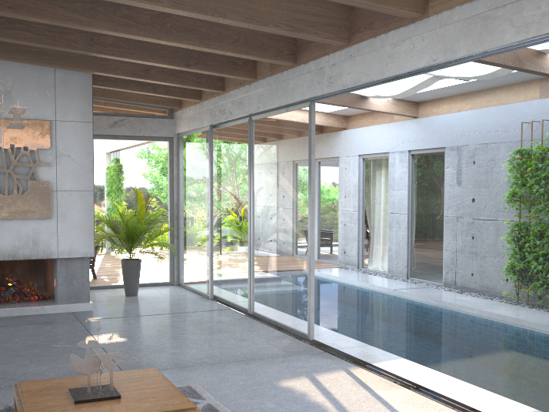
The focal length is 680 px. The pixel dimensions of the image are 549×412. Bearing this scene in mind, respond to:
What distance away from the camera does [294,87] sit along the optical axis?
25.7 ft

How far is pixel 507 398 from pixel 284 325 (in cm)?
337

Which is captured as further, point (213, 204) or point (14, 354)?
point (213, 204)

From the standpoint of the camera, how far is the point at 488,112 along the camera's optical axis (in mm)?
11055

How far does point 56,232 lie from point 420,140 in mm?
6771

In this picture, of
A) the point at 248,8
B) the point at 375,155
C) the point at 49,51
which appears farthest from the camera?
the point at 375,155

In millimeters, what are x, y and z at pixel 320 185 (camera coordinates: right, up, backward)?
(1106, 480, -16503)

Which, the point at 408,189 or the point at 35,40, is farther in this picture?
the point at 408,189

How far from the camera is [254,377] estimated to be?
6.24 m

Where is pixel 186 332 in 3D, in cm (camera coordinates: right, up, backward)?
(-107, -154, -826)

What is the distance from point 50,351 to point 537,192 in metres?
7.13

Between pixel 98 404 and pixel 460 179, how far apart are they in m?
8.70

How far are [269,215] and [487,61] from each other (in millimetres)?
3268

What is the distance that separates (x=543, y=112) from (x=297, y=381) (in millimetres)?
6143

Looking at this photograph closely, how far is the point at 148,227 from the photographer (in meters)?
10.5

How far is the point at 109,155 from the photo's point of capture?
39.1ft

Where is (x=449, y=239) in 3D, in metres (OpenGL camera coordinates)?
(3.07, -0.58, -11.96)

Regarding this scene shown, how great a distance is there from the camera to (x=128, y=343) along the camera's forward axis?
25.0 feet

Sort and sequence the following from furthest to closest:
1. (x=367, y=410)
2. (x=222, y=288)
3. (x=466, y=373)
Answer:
(x=222, y=288)
(x=466, y=373)
(x=367, y=410)

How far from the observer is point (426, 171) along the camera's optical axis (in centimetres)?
1267

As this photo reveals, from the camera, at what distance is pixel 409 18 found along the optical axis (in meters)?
5.67

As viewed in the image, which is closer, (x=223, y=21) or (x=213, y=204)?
(x=223, y=21)

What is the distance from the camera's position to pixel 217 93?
33.4 ft
